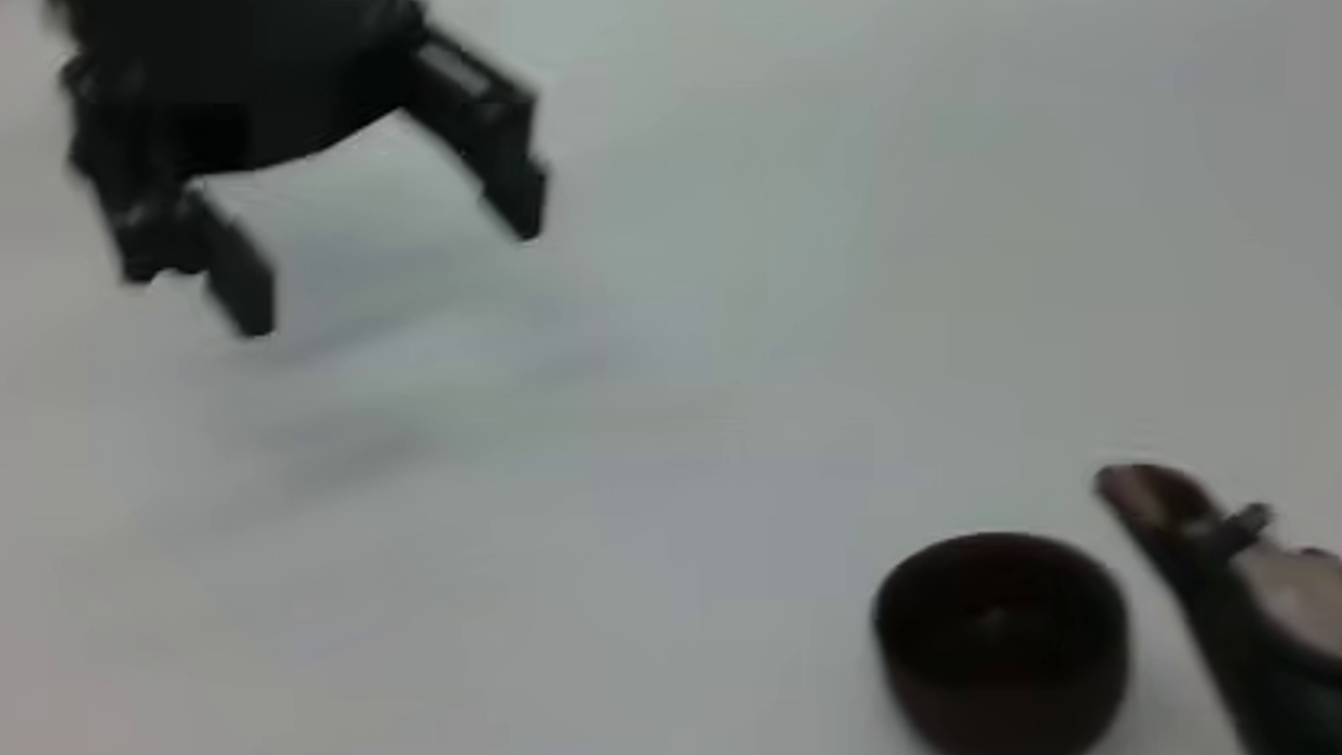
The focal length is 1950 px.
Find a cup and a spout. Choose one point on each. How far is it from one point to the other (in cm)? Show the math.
Cup: pixel (1004, 646), depth ≈ 41.3 cm
Spout: pixel (1240, 592), depth ≈ 28.6 cm
Difference in the image plane ≈ 3.6 cm
Depth difference = 41.3 - 28.6 = 12.7 cm
Total distance = √(difference in the image plane² + depth difference²) = √(3.6² + 12.7²) = 13.2 cm
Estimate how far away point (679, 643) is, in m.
0.443
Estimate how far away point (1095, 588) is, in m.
0.411
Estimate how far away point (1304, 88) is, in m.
0.660
